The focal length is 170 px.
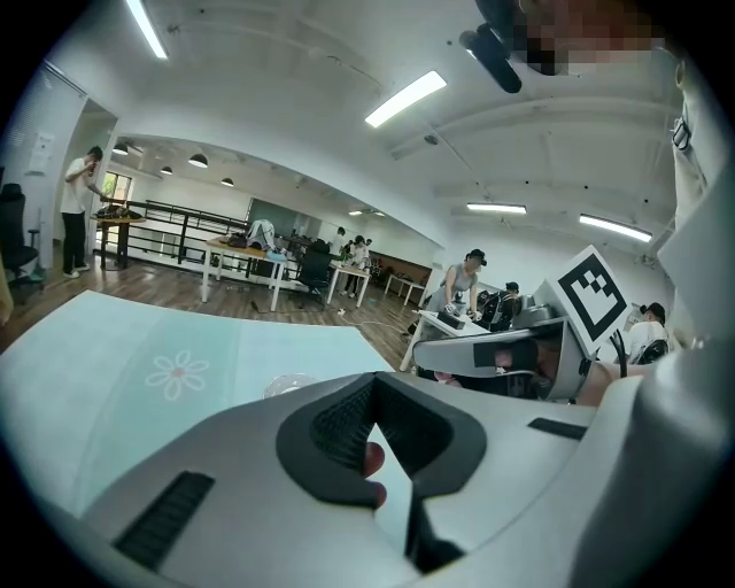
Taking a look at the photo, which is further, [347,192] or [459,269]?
[347,192]

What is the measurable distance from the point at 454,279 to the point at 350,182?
8.651 ft

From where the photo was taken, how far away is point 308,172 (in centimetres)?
258.6

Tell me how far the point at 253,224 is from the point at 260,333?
2.03 m

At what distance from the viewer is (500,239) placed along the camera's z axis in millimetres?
3699

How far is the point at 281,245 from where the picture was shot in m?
2.47

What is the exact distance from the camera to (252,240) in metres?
1.89

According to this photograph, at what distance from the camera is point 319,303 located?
9.976ft

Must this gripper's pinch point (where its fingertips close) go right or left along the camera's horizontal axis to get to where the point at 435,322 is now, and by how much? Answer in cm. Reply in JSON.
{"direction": "right", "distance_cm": 63.5}

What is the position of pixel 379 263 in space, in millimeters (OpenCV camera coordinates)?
(364, -995, 5995)

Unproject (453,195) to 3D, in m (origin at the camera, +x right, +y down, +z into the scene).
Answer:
(2.073, -2.383, 3.729)

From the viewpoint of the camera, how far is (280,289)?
115.27 inches

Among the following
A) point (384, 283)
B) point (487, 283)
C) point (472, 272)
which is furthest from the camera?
point (384, 283)

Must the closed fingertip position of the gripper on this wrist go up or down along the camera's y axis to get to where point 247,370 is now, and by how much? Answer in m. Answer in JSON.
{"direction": "down", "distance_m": 0.148}

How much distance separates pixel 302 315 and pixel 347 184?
8.371 feet

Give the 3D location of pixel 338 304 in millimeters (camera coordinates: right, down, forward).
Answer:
(-607, 255, 3363)

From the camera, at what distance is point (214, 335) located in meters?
0.42

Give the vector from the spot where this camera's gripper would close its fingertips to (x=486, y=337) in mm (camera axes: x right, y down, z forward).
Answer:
(87, -17, 13)

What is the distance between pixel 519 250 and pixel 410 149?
3334mm

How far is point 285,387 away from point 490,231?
17.296ft

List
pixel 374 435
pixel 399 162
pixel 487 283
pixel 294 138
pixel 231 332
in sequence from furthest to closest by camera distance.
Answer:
1. pixel 487 283
2. pixel 399 162
3. pixel 294 138
4. pixel 231 332
5. pixel 374 435

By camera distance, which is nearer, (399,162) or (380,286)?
(399,162)

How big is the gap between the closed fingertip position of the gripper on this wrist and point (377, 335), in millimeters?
2607

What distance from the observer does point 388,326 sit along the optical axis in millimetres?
3141

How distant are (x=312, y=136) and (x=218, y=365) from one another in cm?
363.6

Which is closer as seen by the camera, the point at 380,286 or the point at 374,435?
the point at 374,435

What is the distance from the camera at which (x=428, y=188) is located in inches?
159.76
